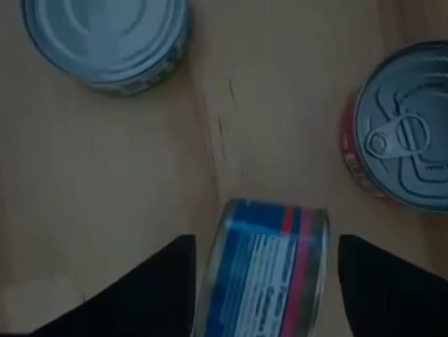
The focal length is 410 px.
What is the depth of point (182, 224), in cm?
23.0
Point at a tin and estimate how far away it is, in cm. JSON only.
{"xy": [107, 14], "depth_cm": 20.3}
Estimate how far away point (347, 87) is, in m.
0.231
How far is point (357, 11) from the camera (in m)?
0.232
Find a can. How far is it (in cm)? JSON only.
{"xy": [433, 125], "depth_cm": 20.0}
